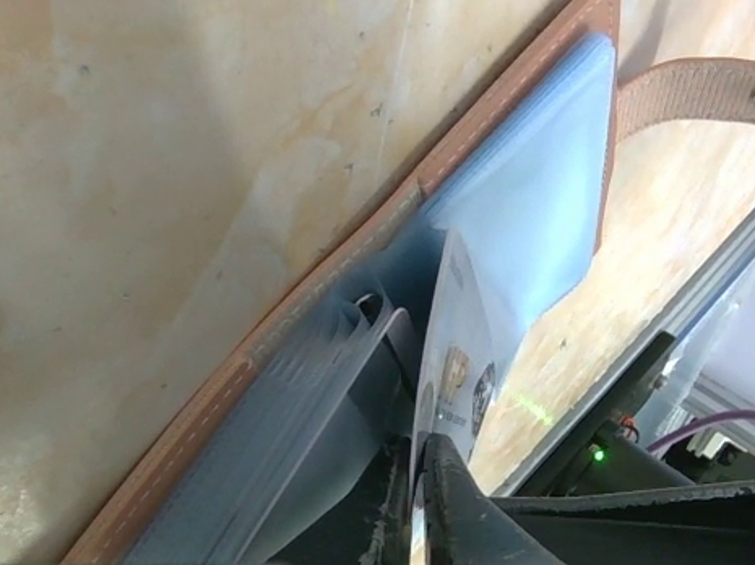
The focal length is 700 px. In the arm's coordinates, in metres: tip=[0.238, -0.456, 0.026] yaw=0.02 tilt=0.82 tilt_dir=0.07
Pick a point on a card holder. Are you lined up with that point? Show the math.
Card holder: pixel (534, 194)
Spot straight below the gripper: (348, 398)
Offset right in the image ~ 0.048 m
Offset up in the image ~ 0.036 m
Image right, in the arm's axes = (cos(yaw), sin(yaw)) = (cos(0.02), sin(0.02)) = (1.000, 0.020)
Image up, in the arm's axes = (-sin(yaw), cos(yaw)) = (-0.020, 1.000)
Move = offset right * image right + offset up * image up = 0.048 * (1.000, 0.020) + 0.036 * (-0.020, 1.000) = (0.047, 0.037) m
Target = tip + move = (0.238, -0.456) + (0.047, 0.037) = (0.285, -0.419) m
Distance to move = sqrt(0.047**2 + 0.037**2) = 0.060 m
Lined up (within 0.02 m)? 0.060 >= 0.02, so no
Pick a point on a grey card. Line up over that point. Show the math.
Grey card: pixel (457, 351)
Spot straight below the gripper: (348, 398)
Offset right in the image ~ 0.018 m
Offset up in the image ~ 0.014 m
Image right, in the arm's axes = (cos(yaw), sin(yaw)) = (cos(0.02), sin(0.02)) = (1.000, 0.020)
Image up, in the arm's axes = (-sin(yaw), cos(yaw)) = (-0.020, 1.000)
Move = offset right * image right + offset up * image up = 0.018 * (1.000, 0.020) + 0.014 * (-0.020, 1.000) = (0.018, 0.014) m
Target = tip + move = (0.238, -0.456) + (0.018, 0.014) = (0.256, -0.442) m
Distance to move = sqrt(0.018**2 + 0.014**2) = 0.023 m
Lined up before moving (within 0.02 m)? 0.023 >= 0.02, so no
